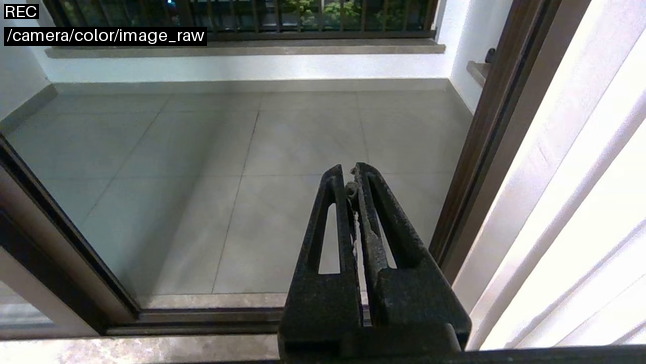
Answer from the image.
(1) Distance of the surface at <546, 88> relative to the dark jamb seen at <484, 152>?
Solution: 0.6 ft.
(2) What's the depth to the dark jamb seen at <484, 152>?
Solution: 2.0 ft.
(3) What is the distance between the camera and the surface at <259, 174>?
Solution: 4.6 ft.
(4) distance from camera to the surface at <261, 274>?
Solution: 3.6 ft.
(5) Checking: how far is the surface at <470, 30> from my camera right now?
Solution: 5.9 ft.
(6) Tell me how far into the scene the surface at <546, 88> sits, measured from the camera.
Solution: 1.5 ft.
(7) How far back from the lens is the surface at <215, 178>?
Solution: 4.6 ft.
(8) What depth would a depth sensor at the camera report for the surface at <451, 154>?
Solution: 4.7 ft.
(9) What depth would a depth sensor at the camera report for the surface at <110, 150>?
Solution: 5.1 ft.
